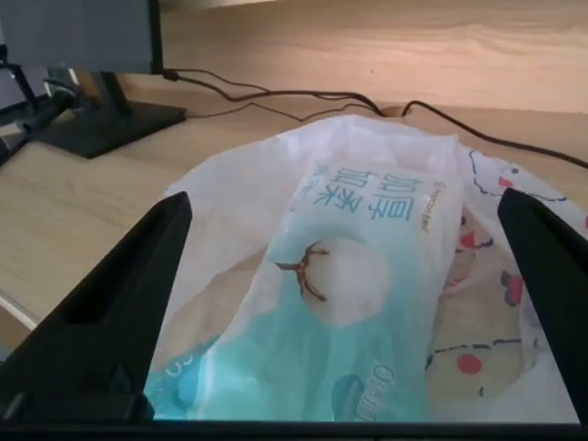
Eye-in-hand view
the bag @ (234, 184) camera distance: 0.27 meters.
farther target (the point at (446, 348), the tissue pack @ (355, 270)): The point at (446, 348).
the point at (283, 374) depth from viewpoint: 0.14 meters.
